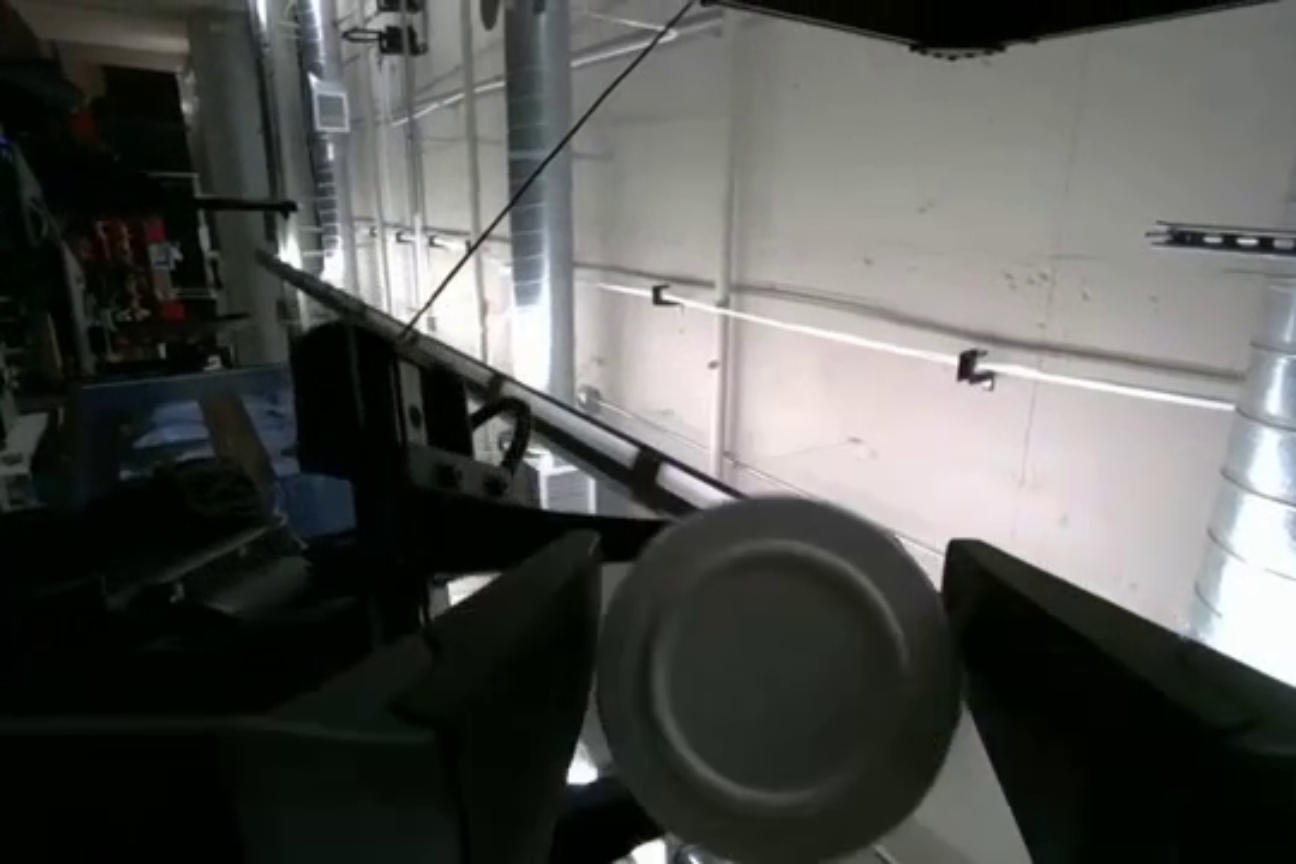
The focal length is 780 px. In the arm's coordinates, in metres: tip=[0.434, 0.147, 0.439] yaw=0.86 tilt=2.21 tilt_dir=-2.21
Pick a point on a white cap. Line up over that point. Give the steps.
White cap: at (774, 673)
Going straight down, the gripper lands at: (645, 616)
Error right in the image: about 0.013 m
Error up in the image: about 0.005 m (measured in the arm's xy plane; from this camera angle, the point appears below the landing spot)
Image right, in the arm's axes = (cos(yaw), sin(yaw)) = (cos(0.86), sin(0.86)) = (0.652, 0.758)
Image up, in the arm's axes = (-sin(yaw), cos(yaw)) = (-0.758, 0.652)
Move = error right * image right + error up * image up = 0.013 * (0.652, 0.758) + 0.005 * (-0.758, 0.652) = (0.005, 0.013) m
New position = tip + move = (0.434, 0.147) + (0.005, 0.013) = (0.439, 0.160) m
Distance to move = sqrt(0.005^2 + 0.013^2) = 0.014 m
Lined up before the move (within 0.02 m)? 0.014 < 0.02, so yes
